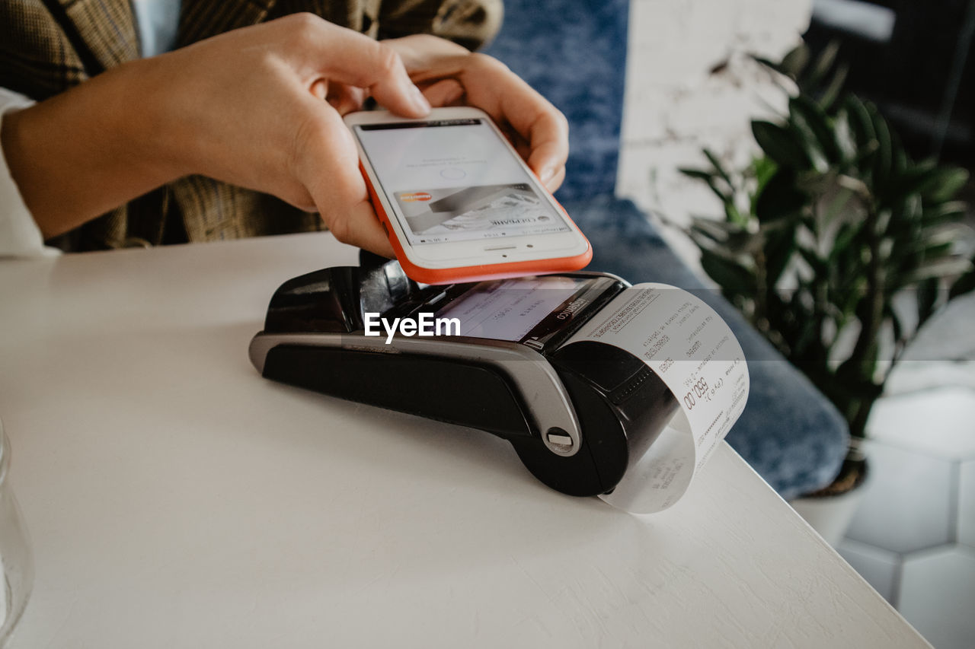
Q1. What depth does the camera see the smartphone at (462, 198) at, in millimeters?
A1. 410 mm

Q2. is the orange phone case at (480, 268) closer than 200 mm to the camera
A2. no

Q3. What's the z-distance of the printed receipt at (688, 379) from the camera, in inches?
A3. 13.2 in

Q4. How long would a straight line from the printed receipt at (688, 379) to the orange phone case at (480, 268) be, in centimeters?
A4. 9.0 cm

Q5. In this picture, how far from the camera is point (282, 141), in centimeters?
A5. 45.7 cm

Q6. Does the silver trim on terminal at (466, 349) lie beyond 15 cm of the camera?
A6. yes

